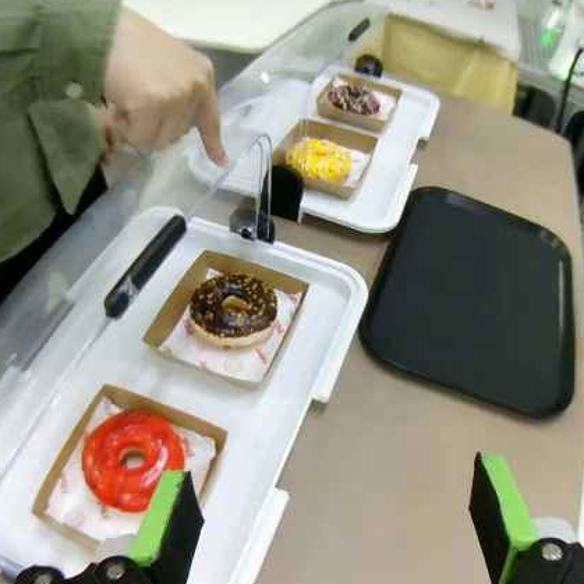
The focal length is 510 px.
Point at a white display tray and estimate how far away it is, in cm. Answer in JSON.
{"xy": [374, 209], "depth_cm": 68.6}
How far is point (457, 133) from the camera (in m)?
0.869
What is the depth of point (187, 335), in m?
0.525
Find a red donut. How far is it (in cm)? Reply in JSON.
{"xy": [133, 432], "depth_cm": 42.1}
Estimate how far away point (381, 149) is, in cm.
79.4
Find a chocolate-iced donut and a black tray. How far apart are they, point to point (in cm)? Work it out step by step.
Chocolate-iced donut: pixel (234, 304), depth ≈ 52.8 cm
Black tray: pixel (470, 314), depth ≈ 59.2 cm
Offset across the image ≈ 27.7 cm
Depth offset = 59.2 - 52.8 = 6.4 cm
Distance = √(offset across the image² + depth offset²) = √(27.7² + 6.4²) = 28.4 cm
